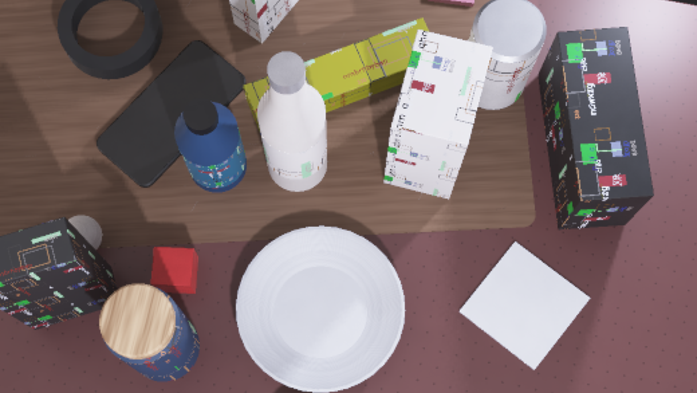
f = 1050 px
Q1. The box near <40, 274> to the bottle near <211, 145>, how far? I need it in centimeters.
A1. About 19.5 centimetres

Q2. Give the depth of the bottle near <211, 145> relative to the camera. I need it in centimeters.
A2. About 93.8 centimetres

Q3. The phone near <160, 107> from the spot at <621, 266>, distance? I need it in centimeters.
A3. About 48.2 centimetres

